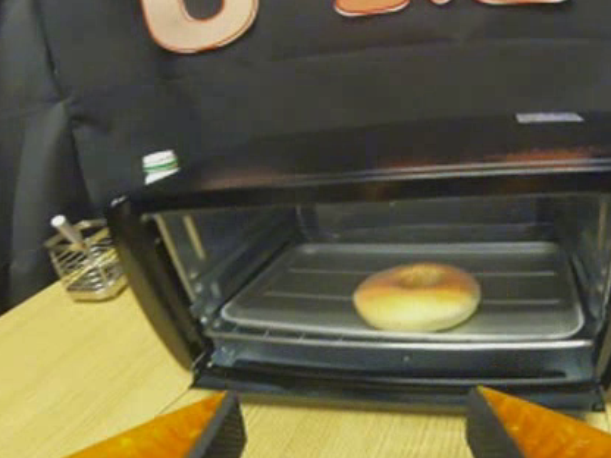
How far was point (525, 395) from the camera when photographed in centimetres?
26.9

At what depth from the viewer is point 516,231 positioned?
43.3 centimetres

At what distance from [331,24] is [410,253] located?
544 mm

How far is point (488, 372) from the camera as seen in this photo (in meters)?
0.290

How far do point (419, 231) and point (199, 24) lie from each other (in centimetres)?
67.4

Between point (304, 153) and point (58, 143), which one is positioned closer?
point (304, 153)

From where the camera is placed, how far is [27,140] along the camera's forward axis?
981mm

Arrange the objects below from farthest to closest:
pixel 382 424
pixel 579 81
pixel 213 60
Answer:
1. pixel 213 60
2. pixel 579 81
3. pixel 382 424

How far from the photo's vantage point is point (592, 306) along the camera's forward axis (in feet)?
0.851

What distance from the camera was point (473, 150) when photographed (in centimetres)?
27.2

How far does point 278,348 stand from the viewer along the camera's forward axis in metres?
0.341

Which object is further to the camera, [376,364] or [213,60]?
[213,60]

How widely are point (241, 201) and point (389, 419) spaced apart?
0.669 feet

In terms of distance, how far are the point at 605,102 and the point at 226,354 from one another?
717mm

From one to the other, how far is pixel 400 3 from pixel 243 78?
333 millimetres

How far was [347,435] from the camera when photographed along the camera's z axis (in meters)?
0.311

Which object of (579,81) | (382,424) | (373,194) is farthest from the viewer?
(579,81)

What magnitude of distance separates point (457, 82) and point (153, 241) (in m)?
0.622

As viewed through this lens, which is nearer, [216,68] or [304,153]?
[304,153]

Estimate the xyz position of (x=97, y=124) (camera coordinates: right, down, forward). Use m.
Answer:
(-0.494, -0.280, 1.037)

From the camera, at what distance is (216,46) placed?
856 millimetres

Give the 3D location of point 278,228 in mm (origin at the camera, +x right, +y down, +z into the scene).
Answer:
(-26, -1, 463)

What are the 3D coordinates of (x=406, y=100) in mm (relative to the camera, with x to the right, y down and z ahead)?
(168, -253, 784)
